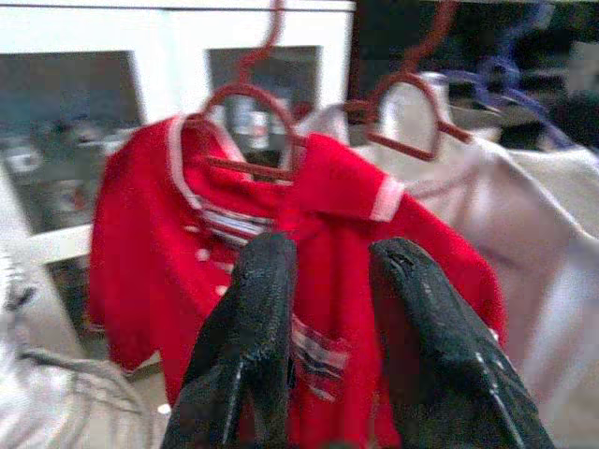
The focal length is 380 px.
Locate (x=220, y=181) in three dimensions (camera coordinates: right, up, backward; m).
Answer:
(-0.066, 0.035, -0.308)

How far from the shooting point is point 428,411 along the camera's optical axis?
65 mm

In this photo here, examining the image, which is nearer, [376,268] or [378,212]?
[376,268]

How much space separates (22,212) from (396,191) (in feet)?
2.443

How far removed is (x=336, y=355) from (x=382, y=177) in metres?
0.141

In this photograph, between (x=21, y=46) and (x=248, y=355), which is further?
(x=21, y=46)

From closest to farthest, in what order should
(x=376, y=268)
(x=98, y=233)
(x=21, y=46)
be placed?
1. (x=376, y=268)
2. (x=98, y=233)
3. (x=21, y=46)

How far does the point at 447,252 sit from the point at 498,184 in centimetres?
9.1

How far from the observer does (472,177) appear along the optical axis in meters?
0.296

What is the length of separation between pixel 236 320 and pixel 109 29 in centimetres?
68.0

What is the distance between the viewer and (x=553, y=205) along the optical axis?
26.1cm

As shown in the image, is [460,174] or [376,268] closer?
[376,268]

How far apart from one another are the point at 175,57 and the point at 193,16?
0.073 metres

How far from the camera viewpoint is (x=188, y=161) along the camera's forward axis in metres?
0.311

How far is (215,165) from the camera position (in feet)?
0.992

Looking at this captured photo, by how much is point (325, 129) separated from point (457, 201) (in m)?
0.129

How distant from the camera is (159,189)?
1.008 ft

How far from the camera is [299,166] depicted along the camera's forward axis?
0.262 meters

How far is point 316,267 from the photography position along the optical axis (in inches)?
10.93

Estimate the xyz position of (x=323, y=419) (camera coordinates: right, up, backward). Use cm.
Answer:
(1.8, -16.5, -32.2)

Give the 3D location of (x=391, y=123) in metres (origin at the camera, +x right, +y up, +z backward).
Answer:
(0.078, 0.089, -0.334)

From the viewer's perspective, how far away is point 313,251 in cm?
27.5

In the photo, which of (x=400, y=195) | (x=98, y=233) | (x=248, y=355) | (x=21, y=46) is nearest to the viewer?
(x=248, y=355)
